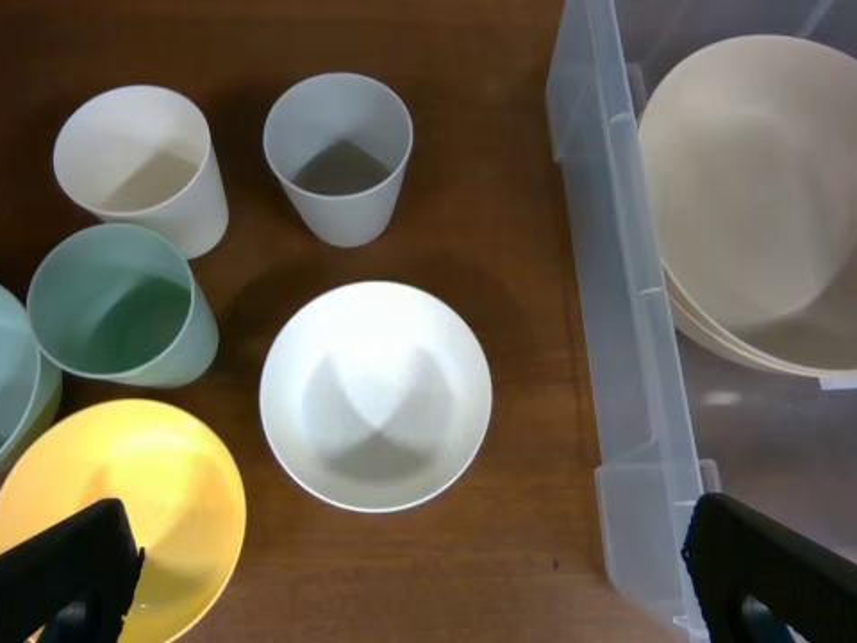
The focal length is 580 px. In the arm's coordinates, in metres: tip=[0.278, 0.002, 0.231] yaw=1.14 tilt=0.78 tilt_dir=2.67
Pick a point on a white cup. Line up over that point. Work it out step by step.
White cup: at (136, 161)
Spot straight below the gripper: (398, 518)
Gap right in the picture ≈ -0.158 m
Gap up in the picture ≈ 0.198 m
Picture right, in the arm's axes = (cos(yaw), sin(yaw)) = (cos(1.14), sin(1.14)) = (0.418, 0.909)
Picture up, in the arm's axes = (-sin(yaw), cos(yaw)) = (-0.909, 0.418)
Move = gap right * picture right + gap up * picture up = -0.158 * (0.418, 0.909) + 0.198 * (-0.909, 0.418) = (-0.246, -0.061) m
Target = tip + move = (0.278, 0.002) + (-0.246, -0.061) = (0.032, -0.059) m
Distance to move = sqrt((-0.246)^2 + (-0.061)^2) = 0.253 m
Lined up already (within 0.02 m)? 0.253 >= 0.02, so no
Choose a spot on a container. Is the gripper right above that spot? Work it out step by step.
Container: at (707, 420)
Spot straight below the gripper: (398, 518)
Gap right in the picture ≈ 0.186 m
Gap up in the picture ≈ 0.057 m
Picture right, in the arm's axes = (cos(yaw), sin(yaw)) = (cos(1.14), sin(1.14)) = (0.418, 0.909)
Picture up, in the arm's axes = (-sin(yaw), cos(yaw)) = (-0.909, 0.418)
Move = gap right * picture right + gap up * picture up = 0.186 * (0.418, 0.909) + 0.057 * (-0.909, 0.418) = (0.026, 0.193) m
Target = tip + move = (0.278, 0.002) + (0.026, 0.193) = (0.304, 0.195) m
Distance to move = sqrt(0.026^2 + 0.193^2) = 0.195 m
Lined up (within 0.02 m)? 0.195 >= 0.02, so no
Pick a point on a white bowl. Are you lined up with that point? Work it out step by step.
White bowl: at (374, 375)
Spot straight below the gripper: (398, 518)
Gap right in the picture ≈ -0.015 m
Gap up in the picture ≈ 0.081 m
Picture right, in the arm's axes = (cos(yaw), sin(yaw)) = (cos(1.14), sin(1.14)) = (0.418, 0.909)
Picture up, in the arm's axes = (-sin(yaw), cos(yaw)) = (-0.909, 0.418)
Move = gap right * picture right + gap up * picture up = -0.015 * (0.418, 0.909) + 0.081 * (-0.909, 0.418) = (-0.080, 0.020) m
Target = tip + move = (0.278, 0.002) + (-0.080, 0.020) = (0.198, 0.022) m
Distance to move = sqrt((-0.080)^2 + 0.020^2) = 0.082 m
Lined up (within 0.02 m)? 0.082 >= 0.02, so no
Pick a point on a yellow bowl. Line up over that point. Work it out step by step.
Yellow bowl: at (133, 449)
Spot straight below the gripper: (398, 518)
Gap right in the picture ≈ -0.149 m
Gap up in the picture ≈ 0.035 m
Picture right, in the arm's axes = (cos(yaw), sin(yaw)) = (cos(1.14), sin(1.14)) = (0.418, 0.909)
Picture up, in the arm's axes = (-sin(yaw), cos(yaw)) = (-0.909, 0.418)
Move = gap right * picture right + gap up * picture up = -0.149 * (0.418, 0.909) + 0.035 * (-0.909, 0.418) = (-0.094, -0.121) m
Target = tip + move = (0.278, 0.002) + (-0.094, -0.121) = (0.184, -0.119) m
Distance to move = sqrt((-0.094)^2 + (-0.121)^2) = 0.153 m
Lined up already (within 0.02 m)? 0.153 >= 0.02, so no
